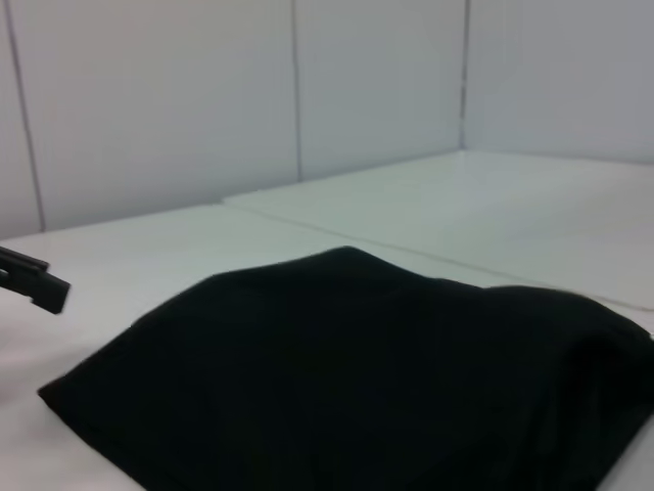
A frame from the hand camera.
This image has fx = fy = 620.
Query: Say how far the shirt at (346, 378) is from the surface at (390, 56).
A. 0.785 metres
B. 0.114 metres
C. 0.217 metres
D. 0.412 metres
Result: A
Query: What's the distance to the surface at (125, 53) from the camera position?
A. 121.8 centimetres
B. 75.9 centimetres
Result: B
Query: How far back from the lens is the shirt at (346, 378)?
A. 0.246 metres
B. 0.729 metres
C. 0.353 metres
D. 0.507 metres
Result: C
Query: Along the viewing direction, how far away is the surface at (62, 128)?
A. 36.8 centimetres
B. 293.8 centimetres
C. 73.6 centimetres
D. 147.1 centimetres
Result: C
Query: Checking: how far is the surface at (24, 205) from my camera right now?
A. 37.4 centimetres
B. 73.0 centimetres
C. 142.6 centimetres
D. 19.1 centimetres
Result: B
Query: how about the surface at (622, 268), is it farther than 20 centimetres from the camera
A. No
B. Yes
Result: B
